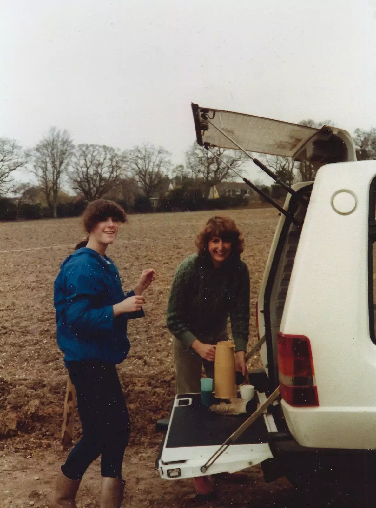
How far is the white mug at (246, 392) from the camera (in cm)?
278.5
